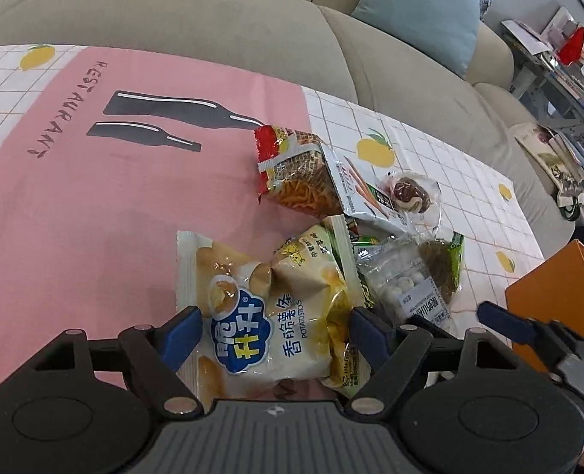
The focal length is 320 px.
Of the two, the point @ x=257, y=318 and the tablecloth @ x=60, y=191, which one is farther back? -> the tablecloth
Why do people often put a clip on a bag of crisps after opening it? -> It keeps air and moisture out so the crisps stay crunchy.
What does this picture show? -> A black robotic gripper is around a shiny packet with a blue label, with other snack-like packets nearby on a pink mat and a sofa behind.
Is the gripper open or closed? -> Open, around a packet
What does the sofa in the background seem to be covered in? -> Beige fabric or leather
